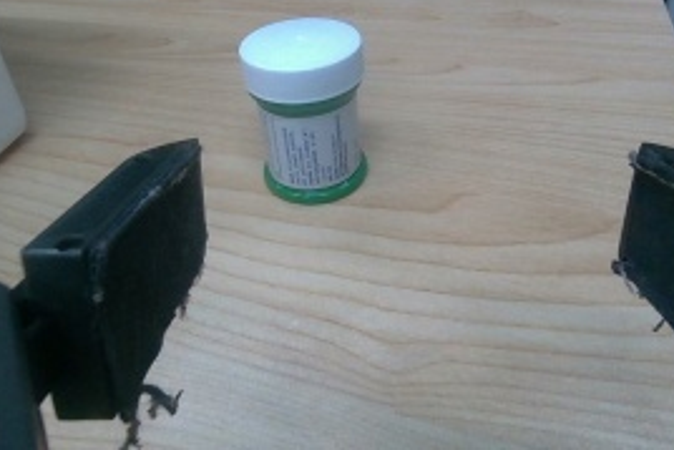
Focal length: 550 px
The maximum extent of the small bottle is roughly 6.3 cm.
